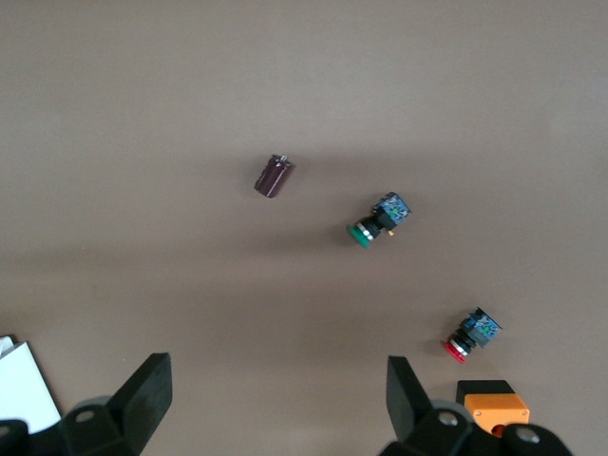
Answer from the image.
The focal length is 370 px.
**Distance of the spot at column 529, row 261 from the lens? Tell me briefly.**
The distance between the lens and the spot at column 529, row 261 is 20.2 inches.

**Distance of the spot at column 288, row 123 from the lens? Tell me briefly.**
The distance between the lens and the spot at column 288, row 123 is 18.7 inches.

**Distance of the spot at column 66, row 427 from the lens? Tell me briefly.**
The distance between the lens and the spot at column 66, row 427 is 3.9 inches.

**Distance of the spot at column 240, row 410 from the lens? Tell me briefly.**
The distance between the lens and the spot at column 240, row 410 is 23.4 inches.

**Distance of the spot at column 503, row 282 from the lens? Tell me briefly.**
The distance between the lens and the spot at column 503, row 282 is 20.6 inches.

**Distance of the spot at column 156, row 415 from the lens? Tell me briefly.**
The distance between the lens and the spot at column 156, row 415 is 5.2 inches.

